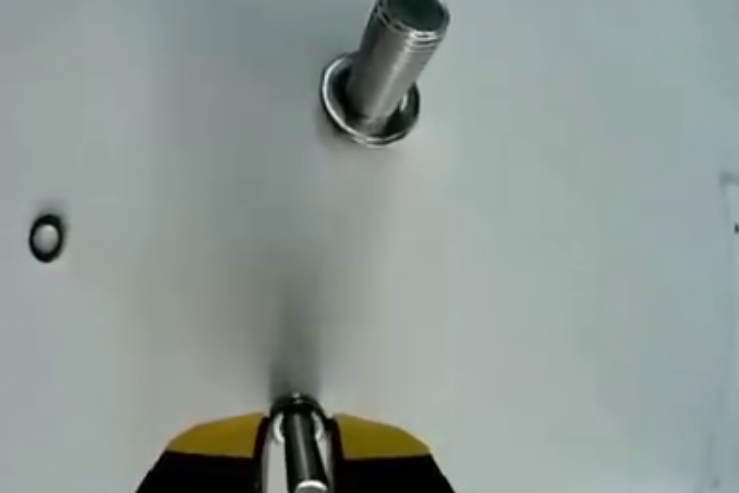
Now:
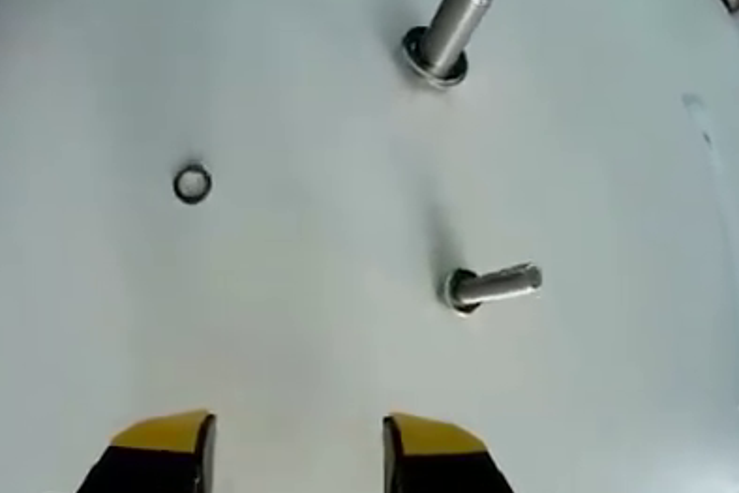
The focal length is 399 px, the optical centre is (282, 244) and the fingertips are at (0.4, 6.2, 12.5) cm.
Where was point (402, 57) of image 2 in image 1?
[323, 105]
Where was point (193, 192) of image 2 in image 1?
[46, 248]
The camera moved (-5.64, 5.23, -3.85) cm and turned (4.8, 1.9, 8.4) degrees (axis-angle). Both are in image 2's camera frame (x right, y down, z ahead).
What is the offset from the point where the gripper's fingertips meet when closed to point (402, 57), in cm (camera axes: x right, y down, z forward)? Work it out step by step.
Match in image 1: (323, 105)
Lens distortion: too large to triangulate
Depth ~ 19.3 cm
Right of the camera ~ 6.5 cm
Down from the camera ~ -10.2 cm
Offset = (right, down, depth) - fingertips = (6.5, -10.2, 19.3) - (0.4, 6.2, 12.5) = (6.1, -16.4, 6.8) cm
Would closing now pinch that exact spot? no
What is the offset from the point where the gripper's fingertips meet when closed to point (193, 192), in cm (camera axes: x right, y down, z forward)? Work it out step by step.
Match in image 1: (46, 248)
Lens distortion: too large to triangulate
Depth ~ 17.5 cm
Right of the camera = (x - centre x) * depth / focal length = (193 - 282) * 17.5 / 399 = -3.9 cm
Down from the camera = (y - centre y) * depth / focal length = (192 - 244) * 17.5 / 399 = -2.3 cm
Offset = (right, down, depth) - fingertips = (-3.9, -2.3, 17.5) - (0.4, 6.2, 12.5) = (-4.3, -8.5, 5.0) cm
Would closing now pinch that exact spot? no
